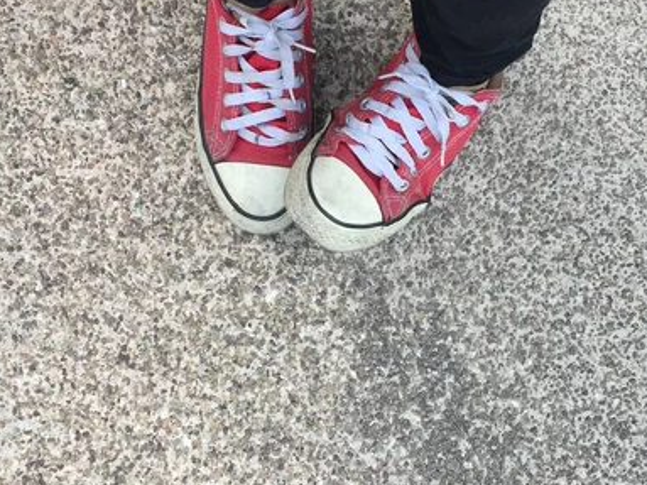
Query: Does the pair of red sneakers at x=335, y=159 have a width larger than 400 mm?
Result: no
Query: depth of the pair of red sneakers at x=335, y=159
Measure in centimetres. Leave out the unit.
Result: 113.3
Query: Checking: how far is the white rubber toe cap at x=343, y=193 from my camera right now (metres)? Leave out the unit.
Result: 1.129
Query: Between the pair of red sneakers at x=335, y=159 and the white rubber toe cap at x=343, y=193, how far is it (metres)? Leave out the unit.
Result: 0.028
